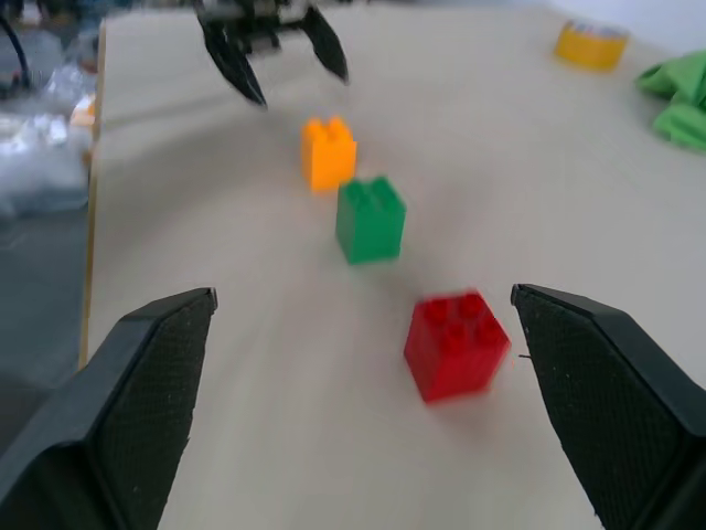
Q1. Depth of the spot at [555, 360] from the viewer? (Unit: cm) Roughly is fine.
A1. Roughly 8cm

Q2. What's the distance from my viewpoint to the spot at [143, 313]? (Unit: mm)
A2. Roughly 78mm

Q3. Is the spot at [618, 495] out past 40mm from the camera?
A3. Yes

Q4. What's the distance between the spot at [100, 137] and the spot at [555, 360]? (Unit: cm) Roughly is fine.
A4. Roughly 37cm

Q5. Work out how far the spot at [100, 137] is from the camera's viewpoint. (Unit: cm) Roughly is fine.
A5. Roughly 34cm

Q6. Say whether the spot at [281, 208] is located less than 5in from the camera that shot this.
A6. No

